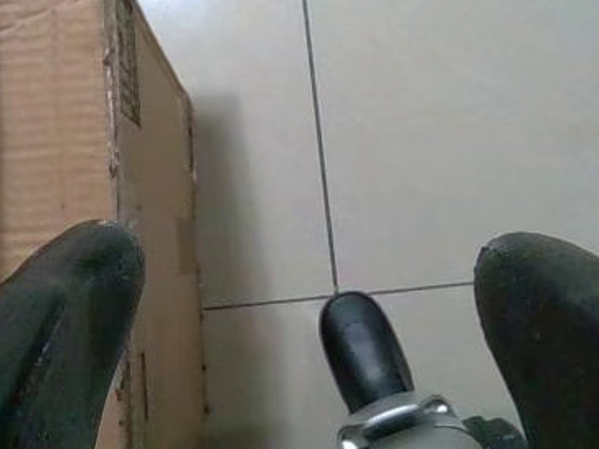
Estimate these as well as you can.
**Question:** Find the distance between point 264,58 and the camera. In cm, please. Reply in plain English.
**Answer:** The depth of point 264,58 is 67.4 centimetres.

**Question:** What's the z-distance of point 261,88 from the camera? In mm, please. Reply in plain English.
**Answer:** Along the camera's viewing axis, point 261,88 is 674 millimetres out.

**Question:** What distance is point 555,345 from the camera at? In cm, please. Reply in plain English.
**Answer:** Along the camera's viewing axis, point 555,345 is 8.3 centimetres out.

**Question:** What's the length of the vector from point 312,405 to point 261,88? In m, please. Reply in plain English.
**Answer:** The 3D distance between point 312,405 and point 261,88 comes to 0.323 metres.

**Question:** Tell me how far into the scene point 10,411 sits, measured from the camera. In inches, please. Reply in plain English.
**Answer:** Point 10,411 appears at a camera distance of 2.4 inches.

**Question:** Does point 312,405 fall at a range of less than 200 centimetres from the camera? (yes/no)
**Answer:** yes

